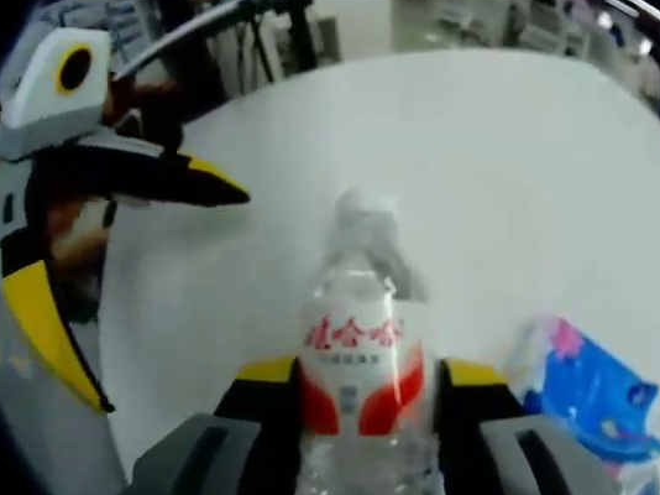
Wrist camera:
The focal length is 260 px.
**How far from the surface at column 296, row 146 is the surface at column 464, row 355, in millimeters? Roughly is fine.**
214

**How far from the surface at column 336, row 191 is the surface at column 548, row 90, in millimeters? Roughly is fine.**
380

**How far from the surface at column 296, row 36 is the surface at column 278, row 188, in millimeters? Roughly is fine.**
445

**From this vantage point, how far off is the surface at column 296, row 36, in millimeters? Roughly is fine.**
415

